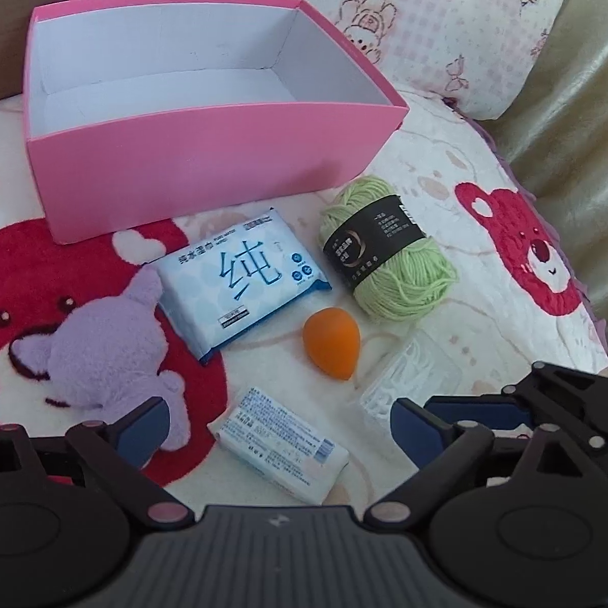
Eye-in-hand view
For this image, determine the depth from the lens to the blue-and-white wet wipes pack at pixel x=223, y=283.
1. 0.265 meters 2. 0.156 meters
1. 0.265 meters
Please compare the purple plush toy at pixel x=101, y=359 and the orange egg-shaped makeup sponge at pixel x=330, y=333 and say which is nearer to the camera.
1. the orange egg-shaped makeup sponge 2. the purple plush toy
2. the purple plush toy
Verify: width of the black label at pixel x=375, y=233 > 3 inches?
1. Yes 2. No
2. No
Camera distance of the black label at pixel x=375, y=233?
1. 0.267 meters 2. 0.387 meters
1. 0.267 meters
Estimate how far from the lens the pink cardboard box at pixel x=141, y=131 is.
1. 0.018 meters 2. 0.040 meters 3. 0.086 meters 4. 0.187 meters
4. 0.187 meters
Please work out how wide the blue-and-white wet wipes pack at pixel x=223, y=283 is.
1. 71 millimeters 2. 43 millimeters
1. 71 millimeters
